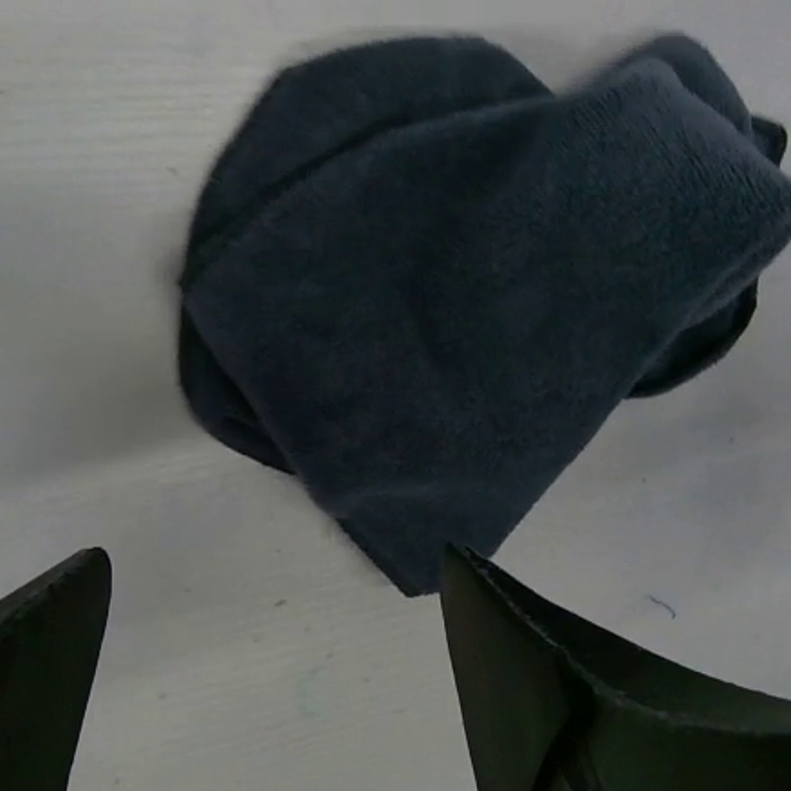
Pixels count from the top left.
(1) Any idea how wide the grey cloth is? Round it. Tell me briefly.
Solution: My estimate is 5 inches.
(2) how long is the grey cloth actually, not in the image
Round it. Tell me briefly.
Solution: Best guess, 8 inches.
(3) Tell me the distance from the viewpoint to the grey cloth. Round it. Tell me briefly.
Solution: Looks like 8 inches.
